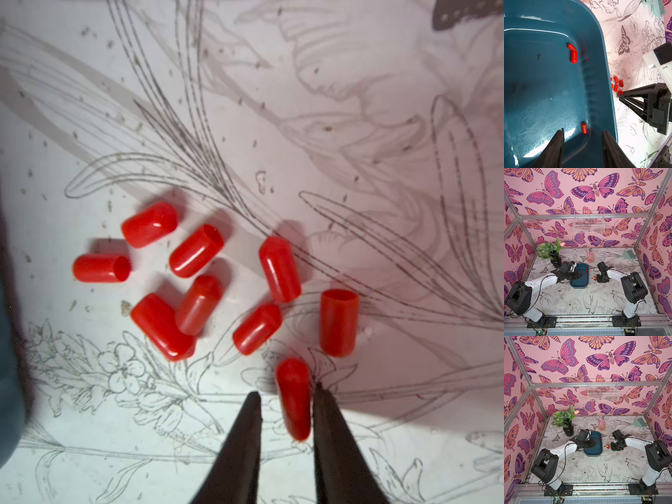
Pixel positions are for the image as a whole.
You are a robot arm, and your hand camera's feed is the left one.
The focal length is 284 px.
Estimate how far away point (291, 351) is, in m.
0.098
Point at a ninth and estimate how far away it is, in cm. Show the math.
Position in the image: (293, 399)
Edges: (289, 357), (300, 441)
Size in pixels = sqrt((300 - 289)^2 + (441 - 357)^2) = 85 px
Physical size ≈ 2.8 cm
Distance from the camera = focal length * physical size / size in pixels = 284 * 2.8 / 85 = 9.4 cm
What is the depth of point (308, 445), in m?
0.107
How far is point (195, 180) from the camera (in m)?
0.089
